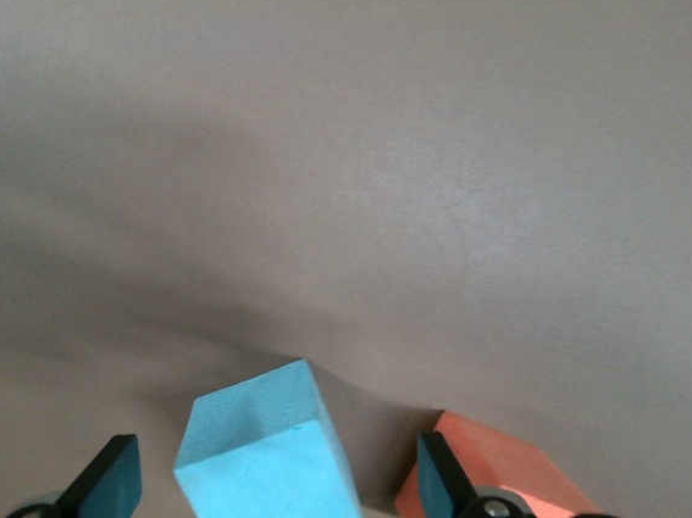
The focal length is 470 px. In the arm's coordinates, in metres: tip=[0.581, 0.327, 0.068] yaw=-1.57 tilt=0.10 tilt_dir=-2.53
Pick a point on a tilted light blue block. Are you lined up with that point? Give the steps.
Tilted light blue block: pixel (270, 472)
Going straight down, the gripper lands at: (280, 379)
Error right in the picture: about -0.004 m
Error up in the picture: about -0.022 m
Picture right, in the arm's axes = (cos(yaw), sin(yaw)) = (cos(-1.57), sin(-1.57)) = (0.001, -1.000)
Picture up, in the arm's axes = (-sin(yaw), cos(yaw)) = (1.000, 0.001)
Move = error right * picture right + error up * picture up = -0.004 * (0.001, -1.000) + (-0.022) * (1.000, 0.001) = (-0.022, 0.004) m
Goal = tip + move = (0.581, 0.327) + (-0.022, 0.004) = (0.559, 0.331) m
Distance to move = sqrt((-0.022)^2 + 0.004^2) = 0.022 m
Lined up (within 0.02 m)? 0.022 >= 0.02, so no
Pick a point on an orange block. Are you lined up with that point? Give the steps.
Orange block: pixel (492, 474)
Going straight down, the gripper lands at: (280, 379)
Error right in the picture: about 0.088 m
Error up in the picture: about -0.034 m
Picture right, in the arm's axes = (cos(yaw), sin(yaw)) = (cos(-1.57), sin(-1.57)) = (0.001, -1.000)
Picture up, in the arm's axes = (-sin(yaw), cos(yaw)) = (1.000, 0.001)
Move = error right * picture right + error up * picture up = 0.088 * (0.001, -1.000) + (-0.034) * (1.000, 0.001) = (-0.034, -0.088) m
Goal = tip + move = (0.581, 0.327) + (-0.034, -0.088) = (0.547, 0.239) m
Distance to move = sqrt((-0.034)^2 + (-0.088)^2) = 0.094 m
Lined up (within 0.02 m)? 0.094 >= 0.02, so no
